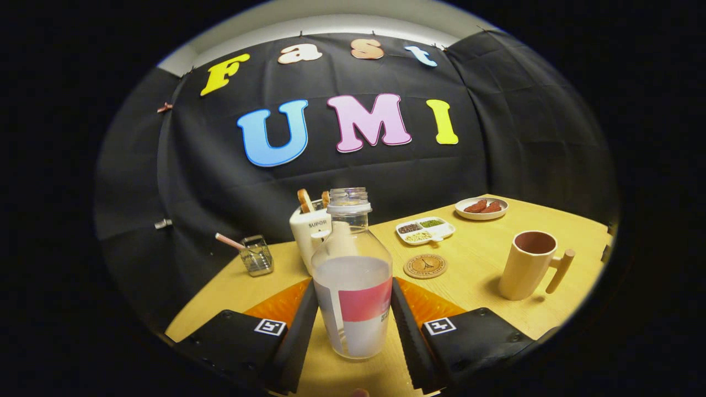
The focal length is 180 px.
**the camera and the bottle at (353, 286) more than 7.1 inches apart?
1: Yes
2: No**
2

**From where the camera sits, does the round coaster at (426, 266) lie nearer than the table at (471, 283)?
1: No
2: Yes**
1

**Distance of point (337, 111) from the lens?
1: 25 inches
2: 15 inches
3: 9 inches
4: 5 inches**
1

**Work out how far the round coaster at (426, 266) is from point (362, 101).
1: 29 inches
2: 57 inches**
1

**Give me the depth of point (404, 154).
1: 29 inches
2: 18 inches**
1

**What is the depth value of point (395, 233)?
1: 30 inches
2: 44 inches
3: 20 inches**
3

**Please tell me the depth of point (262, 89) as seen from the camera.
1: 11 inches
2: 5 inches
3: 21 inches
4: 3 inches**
3

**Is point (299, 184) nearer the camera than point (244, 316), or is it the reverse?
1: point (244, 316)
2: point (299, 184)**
1

